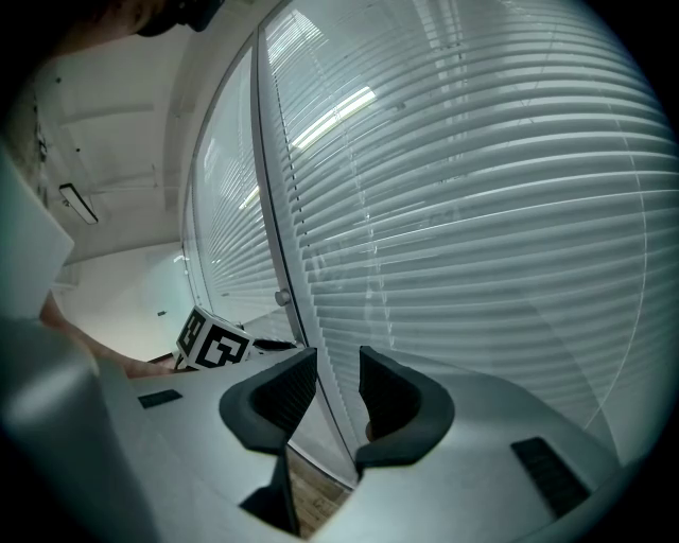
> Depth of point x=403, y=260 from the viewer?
19.5 cm
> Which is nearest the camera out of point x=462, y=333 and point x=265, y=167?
point x=462, y=333
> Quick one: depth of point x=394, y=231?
19.6 cm
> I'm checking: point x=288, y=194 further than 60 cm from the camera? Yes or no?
no
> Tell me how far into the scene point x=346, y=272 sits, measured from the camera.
25.3 cm
